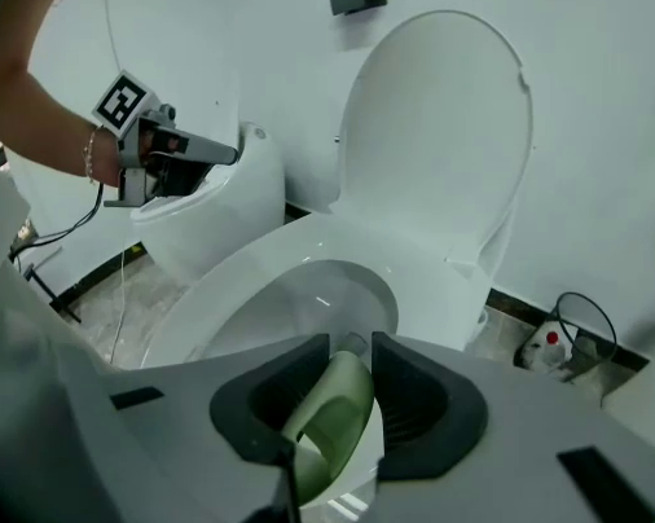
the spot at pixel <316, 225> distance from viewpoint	14.6 inches
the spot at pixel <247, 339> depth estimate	11.9 inches
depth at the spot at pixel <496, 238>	9.7 inches
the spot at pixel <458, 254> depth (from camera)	11.1 inches
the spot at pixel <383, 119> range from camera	12.0 inches
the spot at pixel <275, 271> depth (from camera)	12.9 inches
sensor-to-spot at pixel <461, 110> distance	8.3 inches
